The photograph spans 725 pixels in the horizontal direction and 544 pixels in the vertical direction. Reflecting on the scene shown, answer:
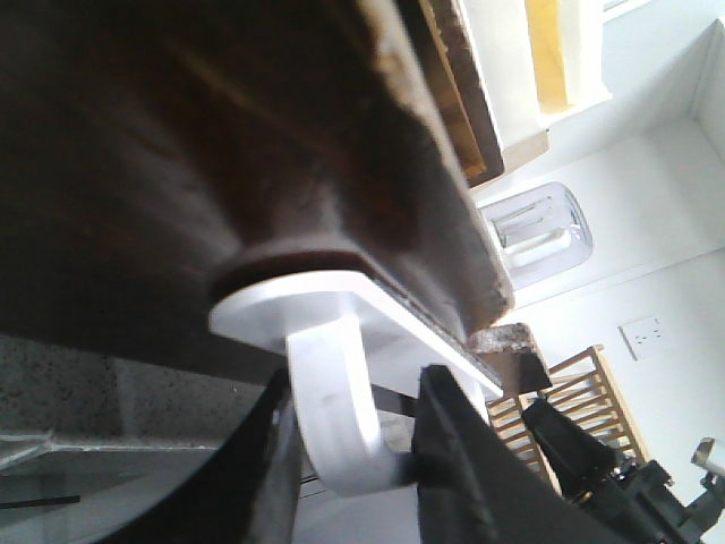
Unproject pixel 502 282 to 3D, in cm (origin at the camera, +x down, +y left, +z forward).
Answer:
(0.7, -2.9, 11.8)

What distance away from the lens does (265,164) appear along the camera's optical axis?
6.3 cm

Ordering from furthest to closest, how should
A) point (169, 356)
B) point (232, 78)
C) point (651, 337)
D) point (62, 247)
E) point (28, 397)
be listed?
point (651, 337)
point (28, 397)
point (169, 356)
point (62, 247)
point (232, 78)

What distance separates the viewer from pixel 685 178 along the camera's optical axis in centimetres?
177.6

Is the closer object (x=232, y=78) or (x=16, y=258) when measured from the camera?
(x=232, y=78)

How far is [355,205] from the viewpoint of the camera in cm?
7.4

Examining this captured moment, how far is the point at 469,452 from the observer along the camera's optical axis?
0.268ft

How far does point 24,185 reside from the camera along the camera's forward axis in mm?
61

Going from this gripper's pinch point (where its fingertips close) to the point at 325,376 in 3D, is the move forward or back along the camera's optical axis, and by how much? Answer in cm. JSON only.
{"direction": "back", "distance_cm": 2.0}

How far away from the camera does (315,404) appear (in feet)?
0.312

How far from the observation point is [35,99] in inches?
1.98

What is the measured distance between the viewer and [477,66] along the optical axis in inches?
11.23

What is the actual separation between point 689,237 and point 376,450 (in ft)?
6.089

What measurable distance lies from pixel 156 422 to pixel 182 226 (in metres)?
0.244

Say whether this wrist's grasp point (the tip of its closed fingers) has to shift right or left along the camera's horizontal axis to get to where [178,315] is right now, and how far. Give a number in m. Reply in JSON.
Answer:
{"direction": "left", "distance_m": 0.032}

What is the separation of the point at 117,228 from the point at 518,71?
28.4 centimetres

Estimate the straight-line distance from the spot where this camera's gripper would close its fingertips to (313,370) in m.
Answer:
0.024

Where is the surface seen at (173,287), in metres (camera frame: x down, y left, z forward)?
(0.006, 0.029, 0.087)

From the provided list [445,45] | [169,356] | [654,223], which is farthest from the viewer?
[654,223]

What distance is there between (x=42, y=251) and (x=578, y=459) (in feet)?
1.473

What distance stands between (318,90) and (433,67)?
0.769 ft

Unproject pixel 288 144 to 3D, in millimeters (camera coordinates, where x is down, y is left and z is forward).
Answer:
(-11, 8, 61)

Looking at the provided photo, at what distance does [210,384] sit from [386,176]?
0.307 metres

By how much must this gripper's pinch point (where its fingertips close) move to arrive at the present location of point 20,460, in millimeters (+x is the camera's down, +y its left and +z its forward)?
(53, 139, 114)

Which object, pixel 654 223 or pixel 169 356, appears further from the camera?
pixel 654 223

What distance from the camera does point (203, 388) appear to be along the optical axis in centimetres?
33.6

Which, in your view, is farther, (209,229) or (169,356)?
(169,356)
